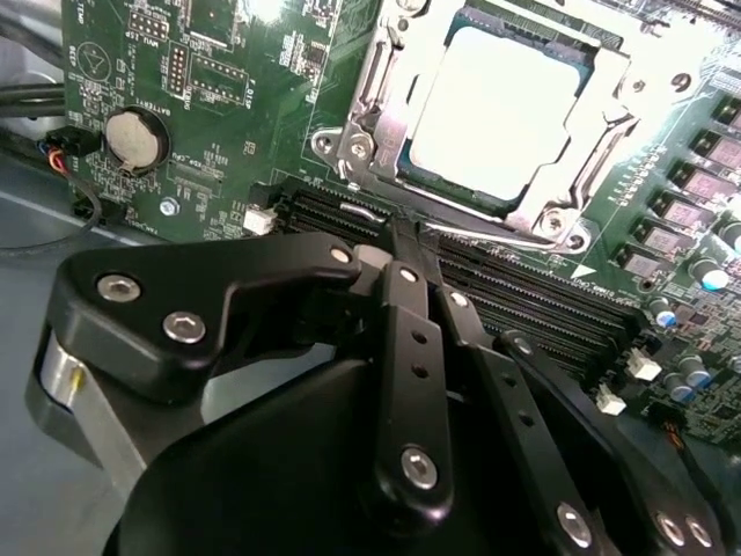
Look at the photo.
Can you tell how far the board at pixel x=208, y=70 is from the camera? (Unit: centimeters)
Depth: 15.2cm.
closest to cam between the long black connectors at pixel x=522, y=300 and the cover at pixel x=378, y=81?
The cover is closer.
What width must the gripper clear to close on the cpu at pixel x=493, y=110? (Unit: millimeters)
Somewhere near 44mm.
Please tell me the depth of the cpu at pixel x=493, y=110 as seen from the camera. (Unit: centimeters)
13.6cm, roughly.
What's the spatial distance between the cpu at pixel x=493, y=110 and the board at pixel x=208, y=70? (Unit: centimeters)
About 9.4cm apart.
